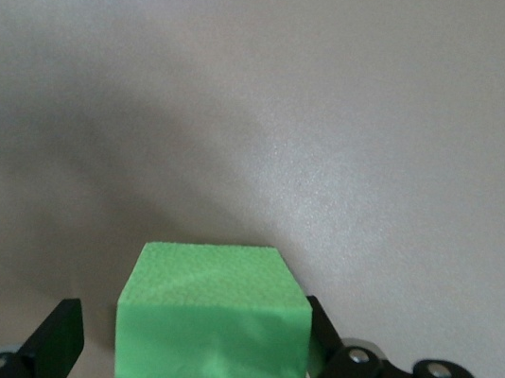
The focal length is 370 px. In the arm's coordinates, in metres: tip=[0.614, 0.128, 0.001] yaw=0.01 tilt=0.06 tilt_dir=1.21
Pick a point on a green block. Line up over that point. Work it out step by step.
Green block: pixel (211, 324)
Where the gripper would land: (190, 301)
Error right in the image ≈ 0.008 m
Error up in the image ≈ 0.016 m (measured in the arm's xy plane; from this camera angle, the point appears below the landing spot)
Image right, in the arm's axes = (cos(yaw), sin(yaw)) = (cos(0.01), sin(0.01)) = (1.000, 0.010)
Image up, in the arm's axes = (-sin(yaw), cos(yaw)) = (-0.010, 1.000)
Move = error right × image right + error up × image up = 0.008 × (1.000, 0.010) + 0.016 × (-0.010, 1.000) = (0.008, 0.016) m
New position = tip + move = (0.614, 0.128) + (0.008, 0.016) = (0.622, 0.144) m
Length of the move = √(0.008² + 0.016²) = 0.018 m
Lined up already (within 0.02 m)? 0.018 < 0.02, so yes
